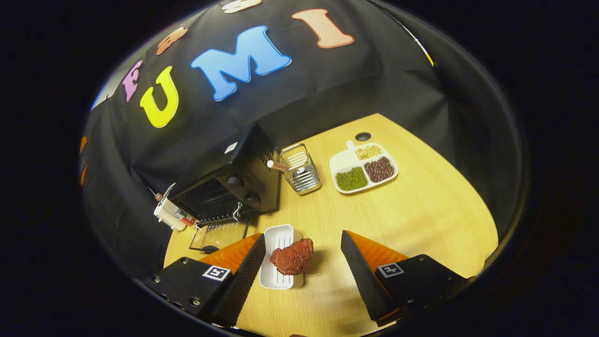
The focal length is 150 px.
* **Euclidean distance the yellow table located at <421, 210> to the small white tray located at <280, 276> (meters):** 0.30
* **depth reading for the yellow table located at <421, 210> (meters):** 0.20
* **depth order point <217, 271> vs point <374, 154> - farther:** point <374, 154>
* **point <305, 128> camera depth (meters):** 0.59
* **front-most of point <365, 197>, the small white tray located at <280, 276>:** small white tray located at <280, 276>
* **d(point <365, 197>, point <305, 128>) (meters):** 0.41
